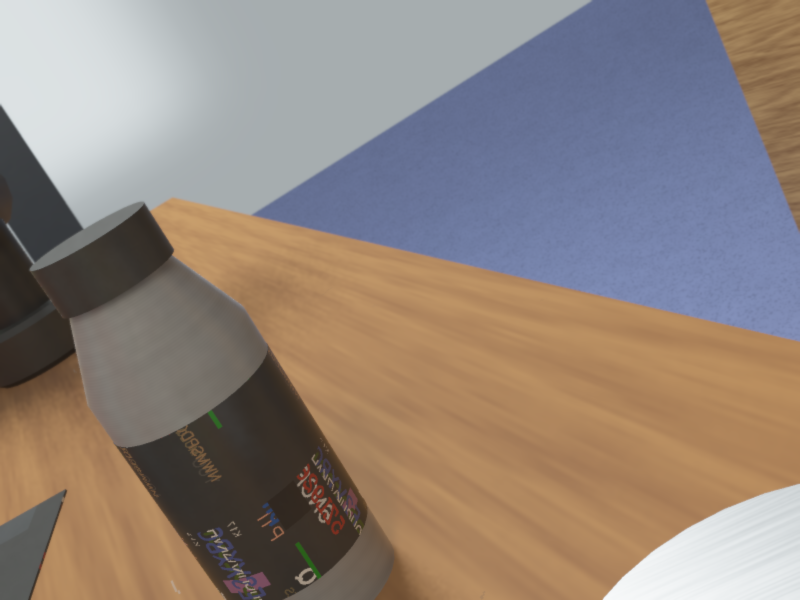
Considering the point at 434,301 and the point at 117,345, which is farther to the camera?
the point at 434,301

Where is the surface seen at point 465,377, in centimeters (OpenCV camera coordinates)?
(2.2, 2.6, 34.0)

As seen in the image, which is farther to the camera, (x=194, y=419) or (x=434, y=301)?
(x=434, y=301)

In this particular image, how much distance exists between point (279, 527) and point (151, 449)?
0.115 ft

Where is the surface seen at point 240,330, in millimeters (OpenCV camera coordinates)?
(-37, 7, 237)

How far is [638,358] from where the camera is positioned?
0.965 ft

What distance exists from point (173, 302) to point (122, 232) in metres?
0.019

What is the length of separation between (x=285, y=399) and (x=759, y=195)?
6.923ft

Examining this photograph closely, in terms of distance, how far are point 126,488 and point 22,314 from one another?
0.293 m

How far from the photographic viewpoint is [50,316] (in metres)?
0.649

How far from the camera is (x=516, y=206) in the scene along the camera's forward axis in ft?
9.654

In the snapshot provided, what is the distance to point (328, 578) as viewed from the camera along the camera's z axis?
24.6 cm

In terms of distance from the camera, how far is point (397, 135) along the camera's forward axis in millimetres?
4762

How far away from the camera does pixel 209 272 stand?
2.208ft

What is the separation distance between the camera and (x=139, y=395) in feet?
0.741

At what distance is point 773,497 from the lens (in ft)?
0.527

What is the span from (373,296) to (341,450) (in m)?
0.134

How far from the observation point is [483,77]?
4.975m

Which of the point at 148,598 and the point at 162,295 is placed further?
the point at 148,598

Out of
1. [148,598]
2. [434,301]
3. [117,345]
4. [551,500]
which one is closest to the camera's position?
[117,345]

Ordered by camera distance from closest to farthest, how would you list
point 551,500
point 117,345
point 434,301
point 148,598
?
point 117,345 → point 551,500 → point 148,598 → point 434,301

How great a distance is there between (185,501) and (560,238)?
2358mm

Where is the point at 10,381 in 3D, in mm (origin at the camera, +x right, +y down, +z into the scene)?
(-250, 52, 654)
